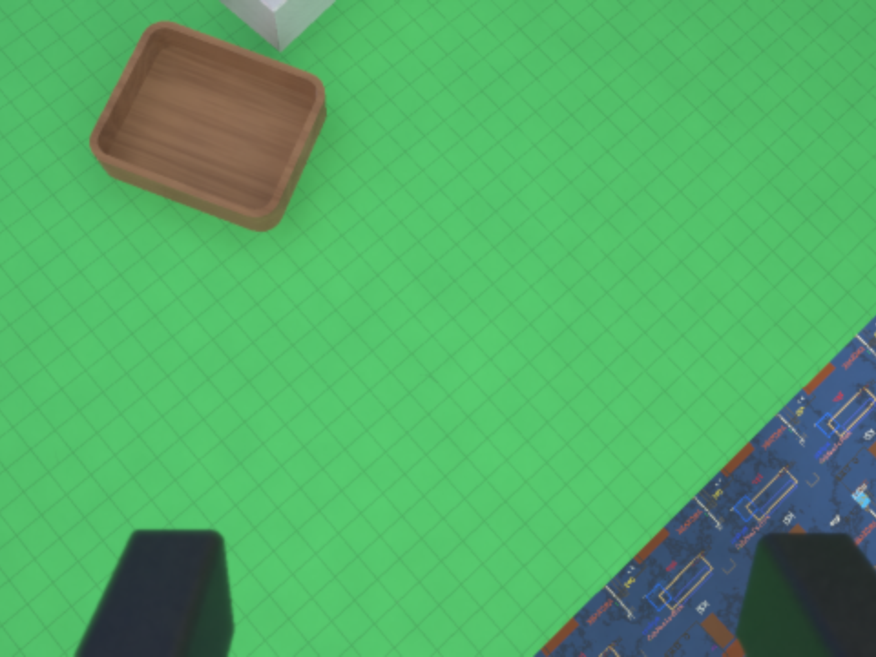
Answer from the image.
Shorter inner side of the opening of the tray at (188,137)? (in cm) 5.6
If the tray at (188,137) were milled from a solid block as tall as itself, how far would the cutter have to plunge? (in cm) 1.3
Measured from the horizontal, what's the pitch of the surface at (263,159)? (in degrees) 0
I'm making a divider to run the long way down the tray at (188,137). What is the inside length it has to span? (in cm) 6.8
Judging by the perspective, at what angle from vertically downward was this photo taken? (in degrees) 14
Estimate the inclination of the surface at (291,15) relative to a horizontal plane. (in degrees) 90
